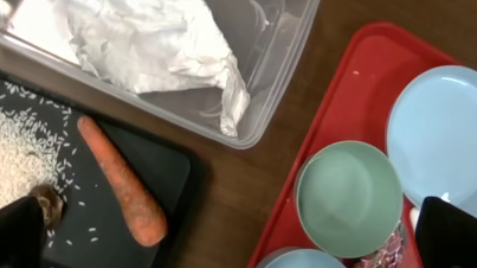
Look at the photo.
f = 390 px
**To centre the red serving tray near [390, 56] in the shot, which way should the camera pan, right or left?**
Right

**If the gripper is at the image centre, which way, right or left, must it move in the image to get away from the orange carrot?**
Right

**When packing items in order from the camera's right side to its left side, would the gripper be packed after the orange carrot?**
No

